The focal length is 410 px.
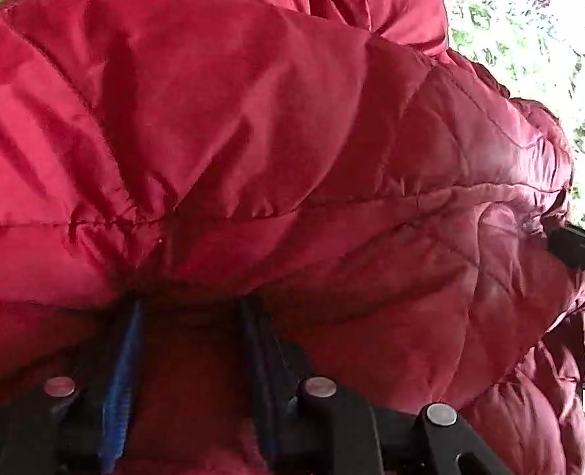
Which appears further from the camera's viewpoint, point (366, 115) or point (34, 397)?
point (366, 115)

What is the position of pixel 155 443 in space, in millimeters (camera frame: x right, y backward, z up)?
(-32, -91, -54)

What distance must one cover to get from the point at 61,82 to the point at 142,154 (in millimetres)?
32

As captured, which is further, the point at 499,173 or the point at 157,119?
the point at 499,173

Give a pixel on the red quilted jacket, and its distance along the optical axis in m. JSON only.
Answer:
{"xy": [184, 143], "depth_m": 0.105}

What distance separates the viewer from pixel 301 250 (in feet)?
0.404

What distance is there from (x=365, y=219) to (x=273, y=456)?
0.264 ft

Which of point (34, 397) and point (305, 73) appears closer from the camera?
point (34, 397)

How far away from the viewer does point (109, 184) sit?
0.327 ft

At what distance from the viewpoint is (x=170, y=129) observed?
4.09 inches

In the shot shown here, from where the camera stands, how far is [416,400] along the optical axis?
117 mm

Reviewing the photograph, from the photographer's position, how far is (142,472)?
85mm

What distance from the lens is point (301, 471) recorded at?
7.4 cm

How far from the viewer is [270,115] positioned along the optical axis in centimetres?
11.6

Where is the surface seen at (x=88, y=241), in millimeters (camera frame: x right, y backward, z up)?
(-54, -100, -2)

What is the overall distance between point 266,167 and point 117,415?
3.03 inches

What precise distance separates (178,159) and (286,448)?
7.7 cm

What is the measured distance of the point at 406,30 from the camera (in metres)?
0.245
